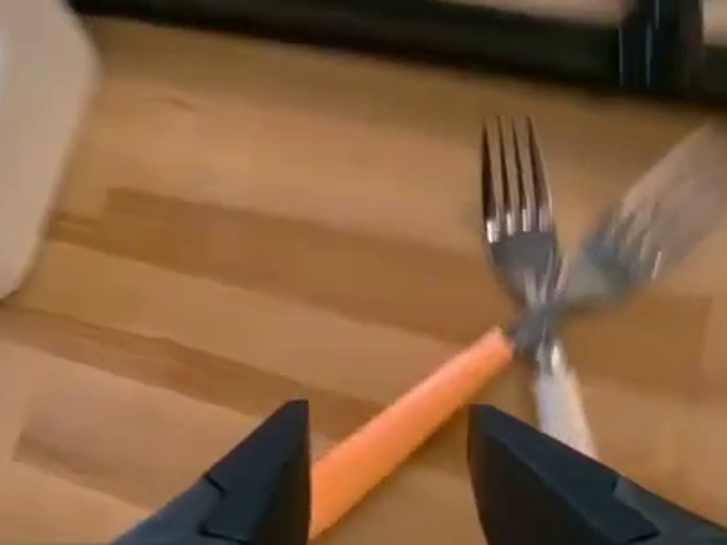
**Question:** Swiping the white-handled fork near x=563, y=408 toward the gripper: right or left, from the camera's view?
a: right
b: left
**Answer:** b

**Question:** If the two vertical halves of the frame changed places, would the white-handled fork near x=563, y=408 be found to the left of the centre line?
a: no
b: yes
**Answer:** b

